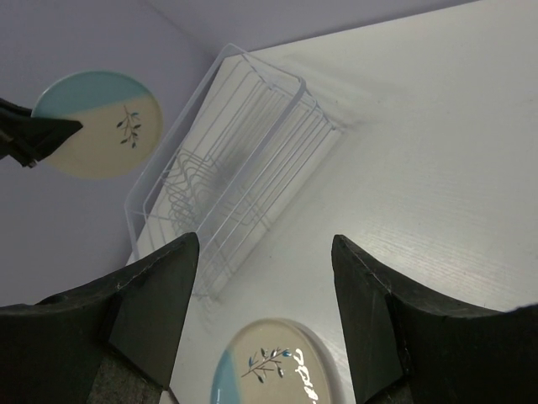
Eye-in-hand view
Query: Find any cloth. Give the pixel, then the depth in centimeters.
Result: cloth not found
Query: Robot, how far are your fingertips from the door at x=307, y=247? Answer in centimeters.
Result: can't see any door
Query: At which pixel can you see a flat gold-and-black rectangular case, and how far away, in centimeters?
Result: not found
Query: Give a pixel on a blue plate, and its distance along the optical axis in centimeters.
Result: x=269, y=370, 43.3 cm
